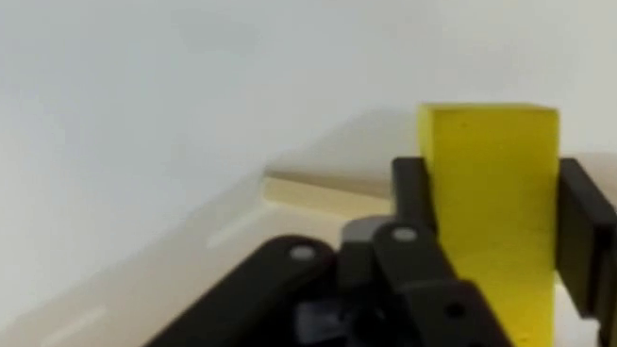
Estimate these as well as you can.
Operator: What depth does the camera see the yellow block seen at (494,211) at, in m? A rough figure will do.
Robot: ~0.15 m
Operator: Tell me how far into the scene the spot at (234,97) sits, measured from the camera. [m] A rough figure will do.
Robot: ~0.26 m
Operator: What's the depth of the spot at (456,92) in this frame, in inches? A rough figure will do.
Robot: ~10 in
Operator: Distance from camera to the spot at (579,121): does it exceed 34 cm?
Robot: no
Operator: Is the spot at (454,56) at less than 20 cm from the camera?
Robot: no
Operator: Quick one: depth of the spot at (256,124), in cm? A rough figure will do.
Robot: ~26 cm
